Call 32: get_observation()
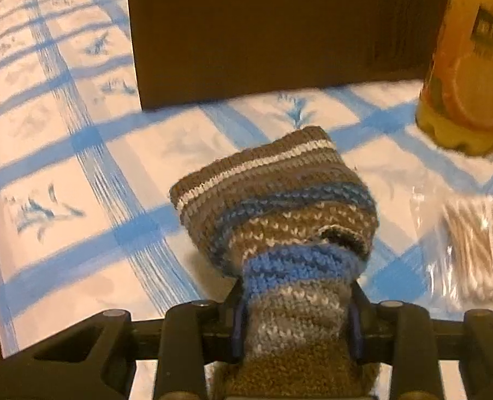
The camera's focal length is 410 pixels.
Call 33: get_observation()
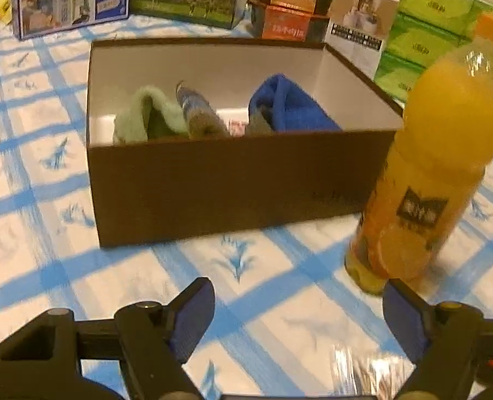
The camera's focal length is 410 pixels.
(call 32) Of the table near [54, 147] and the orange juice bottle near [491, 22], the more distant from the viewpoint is the table.
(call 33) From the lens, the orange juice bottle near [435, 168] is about 0.289 meters away.
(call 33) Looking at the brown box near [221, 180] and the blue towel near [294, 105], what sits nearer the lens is the brown box.
